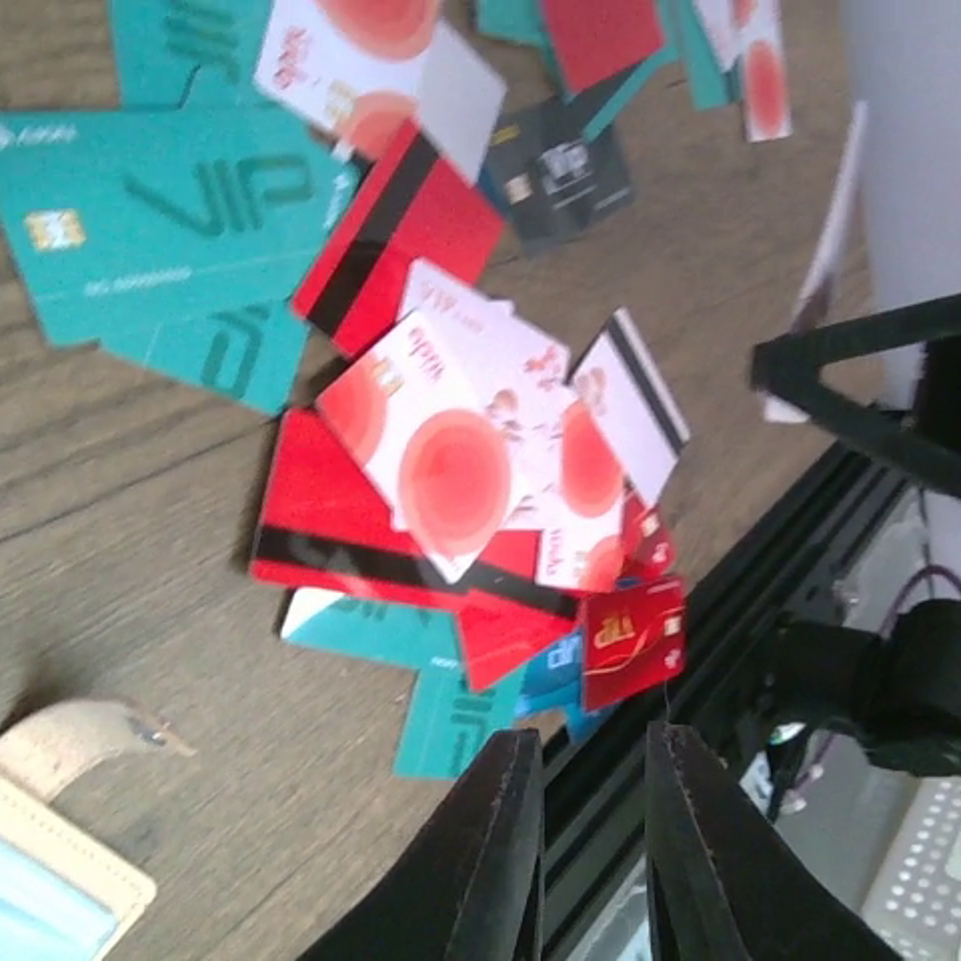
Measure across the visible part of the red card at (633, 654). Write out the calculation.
Actual size ≈ 5.3 cm
Edge pixels: (633, 587), (633, 693)
Size in pixels = 693 − 587 = 106 px
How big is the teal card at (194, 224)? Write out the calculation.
Actual size ≈ 8.8 cm
Edge pixels: (2, 228), (331, 222)
Size in pixels = √((331 − 2)² + (228 − 222)²) = 329 px
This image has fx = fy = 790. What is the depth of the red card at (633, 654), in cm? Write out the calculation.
Depth = focal length × actual size ÷ size in pixels = 790 × 5.3 ÷ 106 = 39.5 cm
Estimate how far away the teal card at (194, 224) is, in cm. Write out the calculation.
Depth = focal length × actual size ÷ size in pixels = 790 × 8.8 ÷ 329 = 21.1 cm
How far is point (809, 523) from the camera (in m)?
0.539
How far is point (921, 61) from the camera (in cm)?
56.6
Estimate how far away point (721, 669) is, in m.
0.449
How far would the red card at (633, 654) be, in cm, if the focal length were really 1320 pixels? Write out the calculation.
Depth = focal length × actual size ÷ size in pixels = 1320 × 5.3 ÷ 106 = 66.0 cm
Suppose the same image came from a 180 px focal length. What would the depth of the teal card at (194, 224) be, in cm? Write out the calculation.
Depth = focal length × actual size ÷ size in pixels = 180 × 8.8 ÷ 329 = 4.8 cm
